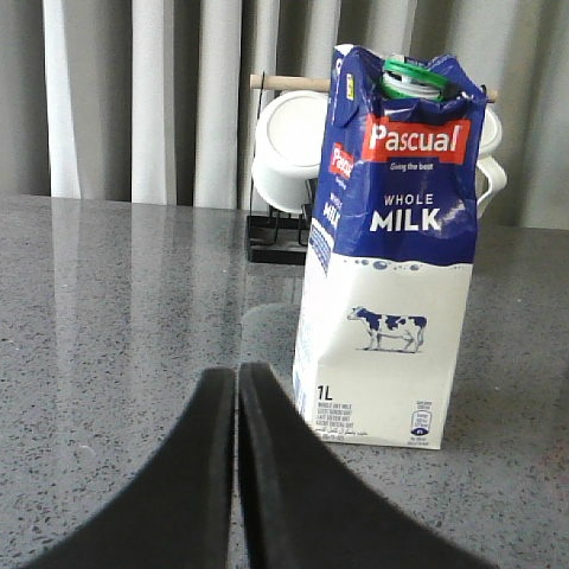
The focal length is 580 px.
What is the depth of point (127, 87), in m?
0.754
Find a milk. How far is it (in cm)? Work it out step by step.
Location: (391, 249)
Endpoints: (365, 443), (417, 61)
Size in pixels = sqrt((417 - 365)^2 + (443 - 61)^2) = 386 px
Actual size: about 19.3 cm
Depth = focal length * actual size / size in pixels = 580 * 19.3 / 386 = 29.0 cm
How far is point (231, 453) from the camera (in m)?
0.089
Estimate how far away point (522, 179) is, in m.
0.795
